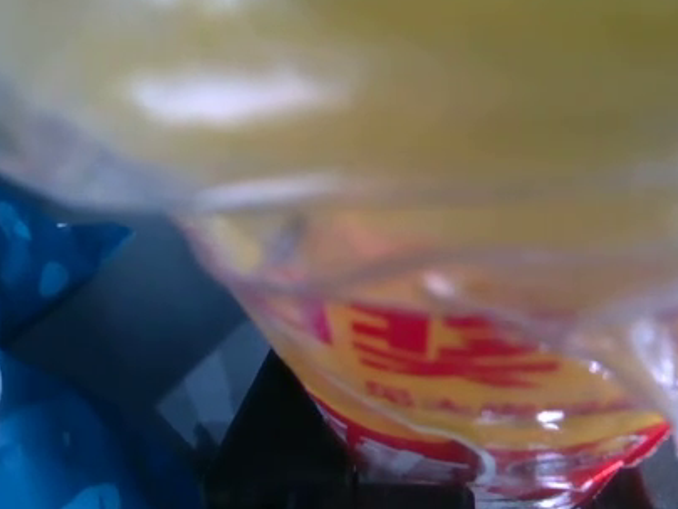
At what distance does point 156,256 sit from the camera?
31.3 cm

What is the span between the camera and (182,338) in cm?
28.4

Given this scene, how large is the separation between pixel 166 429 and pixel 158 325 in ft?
0.178

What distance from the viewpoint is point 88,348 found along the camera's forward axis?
11.32 inches

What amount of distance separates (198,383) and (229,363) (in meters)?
0.016

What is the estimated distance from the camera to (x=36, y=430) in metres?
0.137

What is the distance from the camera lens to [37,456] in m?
0.135

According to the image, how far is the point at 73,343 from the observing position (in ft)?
0.949

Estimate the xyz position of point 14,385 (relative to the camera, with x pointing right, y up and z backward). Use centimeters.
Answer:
(-7.4, -3.0, -13.7)

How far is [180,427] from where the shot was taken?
0.855ft

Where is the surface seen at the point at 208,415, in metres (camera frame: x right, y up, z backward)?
(-0.058, -0.073, -0.259)

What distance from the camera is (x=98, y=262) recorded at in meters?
0.308

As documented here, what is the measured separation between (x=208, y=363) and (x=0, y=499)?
146 millimetres

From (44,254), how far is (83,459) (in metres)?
0.158

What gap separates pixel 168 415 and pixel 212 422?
0.89 inches

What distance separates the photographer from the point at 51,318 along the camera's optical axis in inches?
11.65

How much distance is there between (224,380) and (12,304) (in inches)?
3.92

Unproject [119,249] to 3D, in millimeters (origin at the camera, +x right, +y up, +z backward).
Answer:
(-117, 3, -316)
